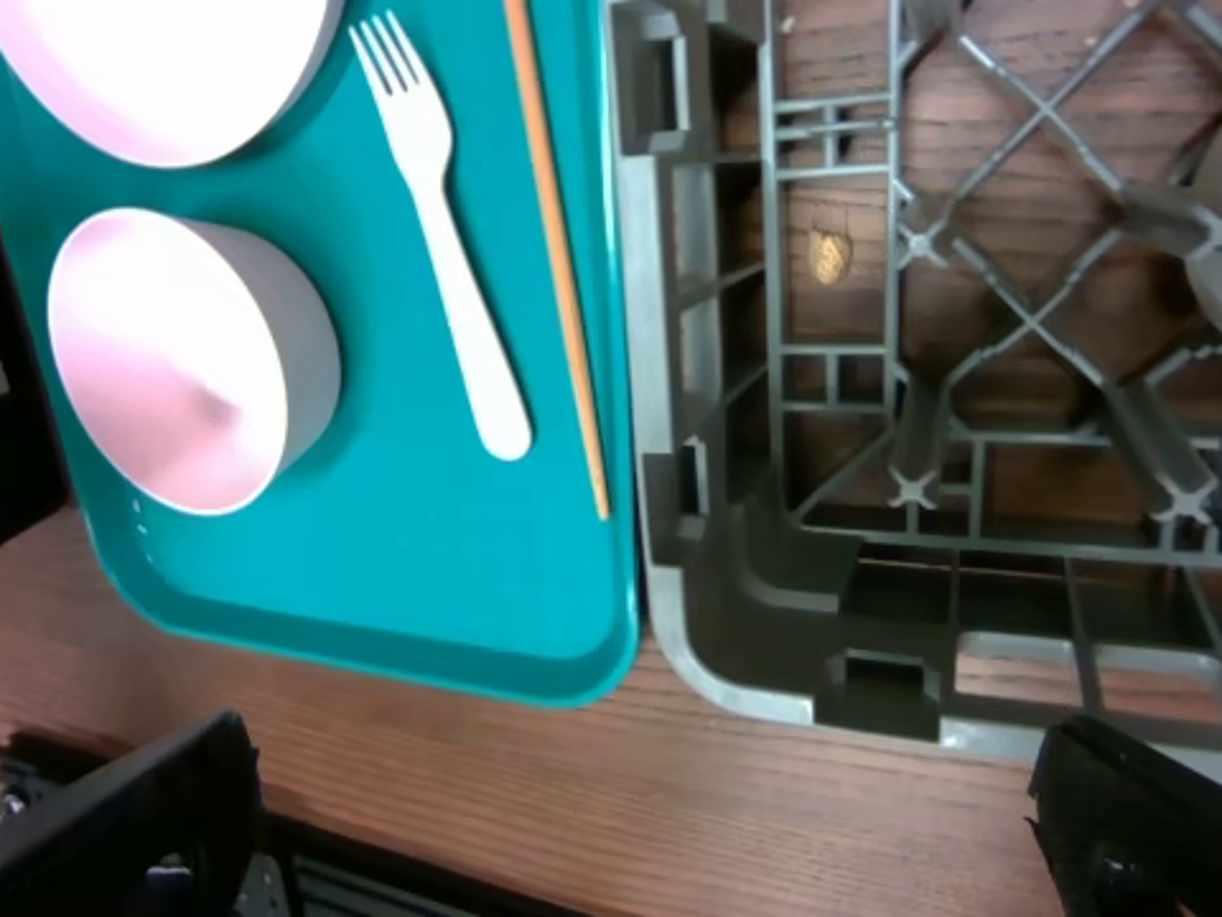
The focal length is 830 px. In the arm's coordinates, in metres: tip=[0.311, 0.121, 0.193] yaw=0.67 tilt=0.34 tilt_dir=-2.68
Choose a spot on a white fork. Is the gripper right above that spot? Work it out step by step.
White fork: pixel (395, 75)
Where the gripper would land: (844, 374)
Error right in the picture ~ -0.163 m
Error up in the picture ~ 0.089 m
Picture right, in the arm's axes = (cos(yaw), sin(yaw)) = (cos(0.67), sin(0.67)) = (0.784, 0.621)
Picture up, in the arm's axes = (-sin(yaw), cos(yaw)) = (-0.621, 0.784)
Move = error right * picture right + error up * picture up = -0.163 * (0.784, 0.621) + 0.089 * (-0.621, 0.784) = (-0.183, -0.031) m
New position = tip + move = (0.311, 0.121) + (-0.183, -0.031) = (0.128, 0.090) m
Length of the move = sqrt((-0.183)**2 + (-0.031)**2) = 0.186 m
Lined up (within 0.02 m)? 0.186 >= 0.02, so no
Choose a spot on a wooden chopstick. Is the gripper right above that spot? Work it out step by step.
Wooden chopstick: pixel (589, 436)
Where the gripper would land: (844, 374)
Error right in the picture ~ -0.092 m
Error up in the picture ~ -0.036 m
Picture right, in the arm's axes = (cos(yaw), sin(yaw)) = (cos(0.67), sin(0.67)) = (0.784, 0.621)
Picture up, in the arm's axes = (-sin(yaw), cos(yaw)) = (-0.621, 0.784)
Move = error right * picture right + error up * picture up = -0.092 * (0.784, 0.621) + (-0.036) * (-0.621, 0.784) = (-0.050, -0.085) m
New position = tip + move = (0.311, 0.121) + (-0.050, -0.085) = (0.261, 0.036) m
Length of the move = sqrt((-0.050)**2 + (-0.085)**2) = 0.099 m
Lined up (within 0.02 m)? 0.099 >= 0.02, so no
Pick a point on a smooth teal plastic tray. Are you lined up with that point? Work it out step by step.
Smooth teal plastic tray: pixel (426, 564)
Where the gripper would land: (844, 374)
Error right in the picture ~ -0.174 m
Error up in the picture ~ -0.107 m
Picture right, in the arm's axes = (cos(yaw), sin(yaw)) = (cos(0.67), sin(0.67)) = (0.784, 0.621)
Picture up, in the arm's axes = (-sin(yaw), cos(yaw)) = (-0.621, 0.784)
Move = error right * picture right + error up * picture up = -0.174 * (0.784, 0.621) + (-0.107) * (-0.621, 0.784) = (-0.070, -0.192) m
New position = tip + move = (0.311, 0.121) + (-0.070, -0.192) = (0.241, -0.071) m
Length of the move = sqrt((-0.070)**2 + (-0.192)**2) = 0.204 m
Lined up (within 0.02 m)? 0.204 >= 0.02, so no
